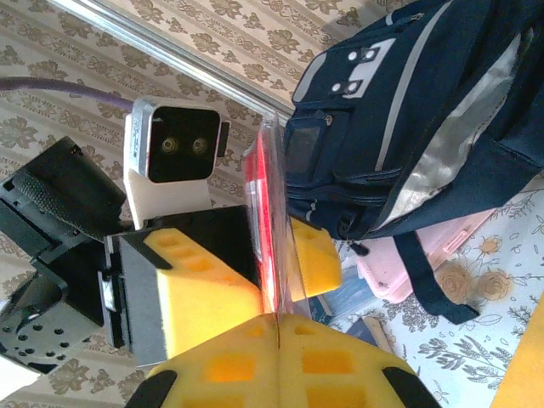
(1) What distance is the surface at (393, 311) from the camera at?
1. 22.5 cm
2. 38.6 cm
Solution: 2
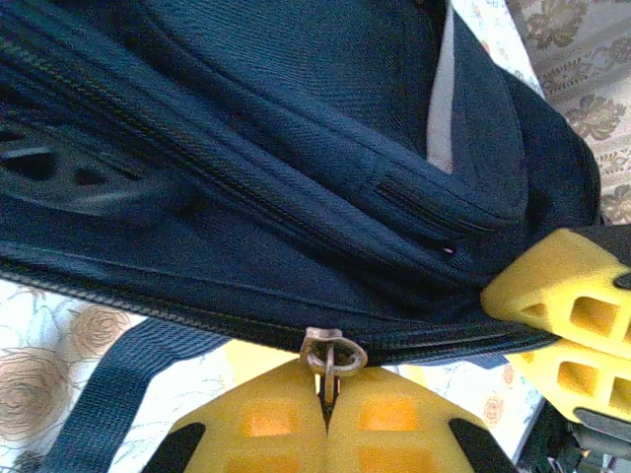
(2) What distance is the surface at (515, 341) from the camera at?
1. 10.9 cm
2. 3.3 cm
3. 6.0 cm
4. 19.6 cm
Solution: 1
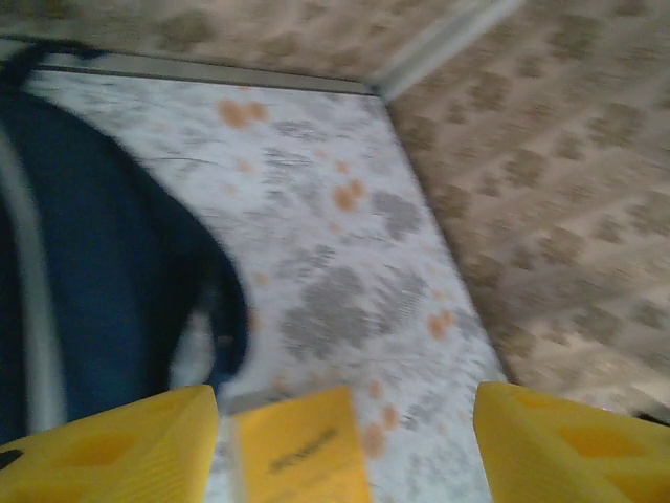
(3) What distance is the surface at (495, 43) from the camera at?
1. 35.9 cm
2. 65.1 cm
Solution: 2
